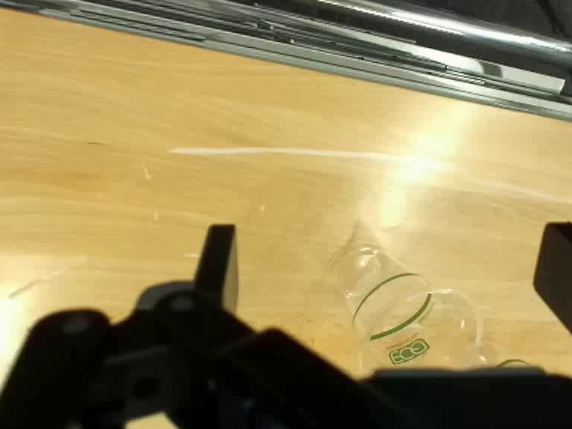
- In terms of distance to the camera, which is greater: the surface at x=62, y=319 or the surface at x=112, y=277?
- the surface at x=112, y=277
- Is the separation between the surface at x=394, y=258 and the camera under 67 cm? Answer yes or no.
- yes
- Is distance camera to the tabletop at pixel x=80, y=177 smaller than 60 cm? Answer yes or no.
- yes
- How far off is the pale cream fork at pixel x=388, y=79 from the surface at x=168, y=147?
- not in this picture
